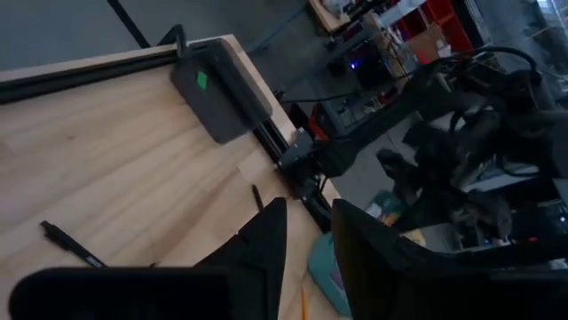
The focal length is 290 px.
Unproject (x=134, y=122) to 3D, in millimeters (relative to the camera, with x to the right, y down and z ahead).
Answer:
(-249, -66, 470)

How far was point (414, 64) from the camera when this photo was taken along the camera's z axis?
7.333ft

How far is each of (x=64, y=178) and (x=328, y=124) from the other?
227.0cm

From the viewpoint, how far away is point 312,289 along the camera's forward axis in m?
0.647

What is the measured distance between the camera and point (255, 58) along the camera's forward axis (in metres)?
2.526

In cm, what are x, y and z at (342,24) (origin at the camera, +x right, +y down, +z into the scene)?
(41.0, -100.6, 208.5)

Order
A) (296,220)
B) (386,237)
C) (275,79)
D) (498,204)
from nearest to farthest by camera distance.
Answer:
(386,237) < (498,204) < (296,220) < (275,79)

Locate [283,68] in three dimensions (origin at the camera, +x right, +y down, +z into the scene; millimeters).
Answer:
(-23, -924, 2836)

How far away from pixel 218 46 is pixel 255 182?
314 millimetres

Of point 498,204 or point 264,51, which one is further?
point 264,51

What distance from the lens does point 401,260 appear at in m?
0.061

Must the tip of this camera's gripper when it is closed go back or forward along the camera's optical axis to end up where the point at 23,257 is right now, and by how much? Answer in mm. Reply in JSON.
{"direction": "forward", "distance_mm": 199}

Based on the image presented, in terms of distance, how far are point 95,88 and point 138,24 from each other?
1563 millimetres

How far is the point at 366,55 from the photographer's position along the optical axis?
10.419ft

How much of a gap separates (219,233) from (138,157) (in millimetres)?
186

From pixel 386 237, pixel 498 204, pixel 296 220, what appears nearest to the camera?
pixel 386 237

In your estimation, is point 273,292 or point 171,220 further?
point 171,220

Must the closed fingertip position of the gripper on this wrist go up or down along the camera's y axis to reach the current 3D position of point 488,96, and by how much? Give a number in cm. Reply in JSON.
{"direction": "up", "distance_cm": 11.4}

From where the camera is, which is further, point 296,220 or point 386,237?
point 296,220

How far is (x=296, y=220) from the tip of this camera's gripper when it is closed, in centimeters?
60.2

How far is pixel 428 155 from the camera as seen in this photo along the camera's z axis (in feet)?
1.192

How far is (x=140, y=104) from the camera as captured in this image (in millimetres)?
491

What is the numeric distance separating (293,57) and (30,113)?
300.5 cm

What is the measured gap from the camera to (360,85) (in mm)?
3354

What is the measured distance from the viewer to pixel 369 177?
3620 millimetres

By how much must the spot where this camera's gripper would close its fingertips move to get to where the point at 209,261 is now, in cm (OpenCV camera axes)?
(-2.6, 0.2, -4.8)

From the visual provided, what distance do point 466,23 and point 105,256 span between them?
4708 millimetres
